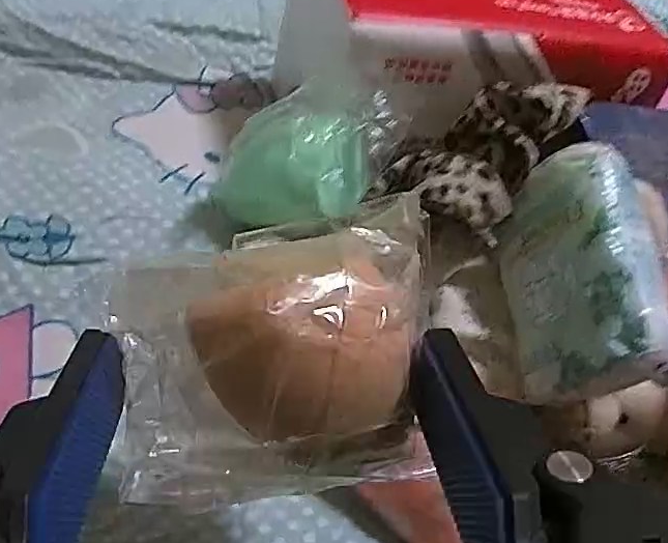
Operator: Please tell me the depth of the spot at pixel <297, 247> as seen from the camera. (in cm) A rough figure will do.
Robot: Close to 12 cm.
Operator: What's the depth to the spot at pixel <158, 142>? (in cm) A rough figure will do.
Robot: The camera is 26 cm from the spot at pixel <158, 142>.
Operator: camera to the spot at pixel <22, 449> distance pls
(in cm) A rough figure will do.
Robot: The depth is 8 cm.
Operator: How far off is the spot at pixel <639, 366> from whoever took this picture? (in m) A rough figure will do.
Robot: Maybe 0.17 m.
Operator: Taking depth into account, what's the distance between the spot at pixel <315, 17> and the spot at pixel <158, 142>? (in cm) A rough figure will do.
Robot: I get 8 cm.
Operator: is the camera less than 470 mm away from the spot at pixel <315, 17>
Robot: yes
